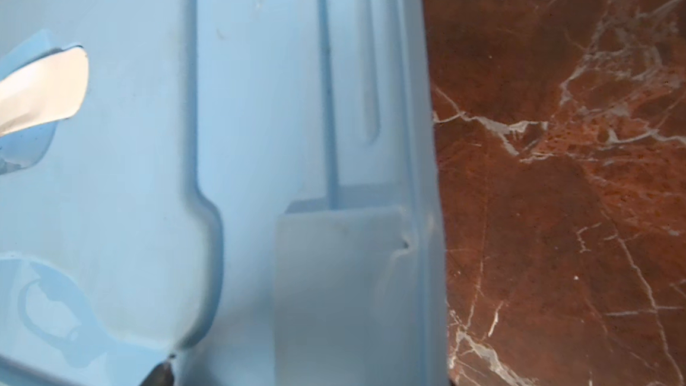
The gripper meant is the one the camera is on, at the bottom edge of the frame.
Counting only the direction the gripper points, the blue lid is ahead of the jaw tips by twenty-six millimetres.
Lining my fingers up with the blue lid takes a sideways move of nineteen millimetres to the left.
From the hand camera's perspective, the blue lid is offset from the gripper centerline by twenty-five millimetres up.
